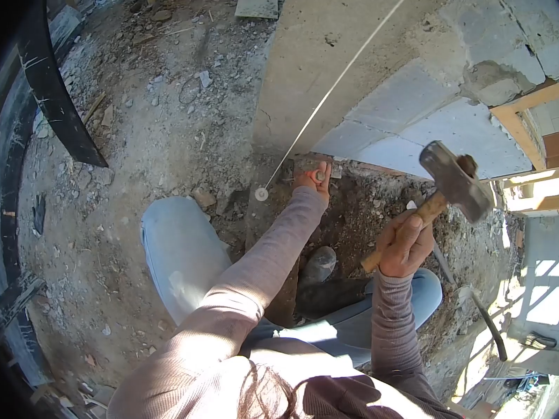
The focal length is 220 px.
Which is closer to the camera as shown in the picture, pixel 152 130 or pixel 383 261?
pixel 383 261

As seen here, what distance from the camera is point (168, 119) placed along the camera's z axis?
66.8cm

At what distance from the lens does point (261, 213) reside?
582 mm

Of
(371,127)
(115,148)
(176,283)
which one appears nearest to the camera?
(176,283)

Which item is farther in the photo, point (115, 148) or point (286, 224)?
point (115, 148)

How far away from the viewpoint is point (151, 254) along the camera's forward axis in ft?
1.063

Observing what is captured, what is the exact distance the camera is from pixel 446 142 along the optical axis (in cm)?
32.7

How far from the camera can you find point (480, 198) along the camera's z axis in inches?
6.01

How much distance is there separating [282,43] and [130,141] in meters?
0.743

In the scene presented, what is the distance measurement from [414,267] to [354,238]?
0.455m

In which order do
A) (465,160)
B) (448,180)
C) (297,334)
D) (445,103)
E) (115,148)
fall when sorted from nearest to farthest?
(465,160) → (448,180) → (445,103) → (297,334) → (115,148)

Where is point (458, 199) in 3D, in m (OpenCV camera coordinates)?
(0.195, -0.011, 0.176)

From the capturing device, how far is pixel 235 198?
713 millimetres

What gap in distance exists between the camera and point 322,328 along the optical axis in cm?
47.0

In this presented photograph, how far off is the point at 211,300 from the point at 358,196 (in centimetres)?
56.7

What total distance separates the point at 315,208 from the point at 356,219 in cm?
31.9

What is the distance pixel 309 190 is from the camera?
1.504ft

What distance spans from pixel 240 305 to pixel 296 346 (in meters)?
0.163

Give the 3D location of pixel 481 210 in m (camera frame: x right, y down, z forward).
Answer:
(0.213, 0.002, 0.153)

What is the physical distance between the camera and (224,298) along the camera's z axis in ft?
1.095

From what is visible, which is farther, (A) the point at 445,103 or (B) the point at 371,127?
(B) the point at 371,127

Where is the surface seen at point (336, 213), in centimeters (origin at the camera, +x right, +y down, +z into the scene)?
(20.1, 1.6, 74.3)

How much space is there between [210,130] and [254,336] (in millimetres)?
628
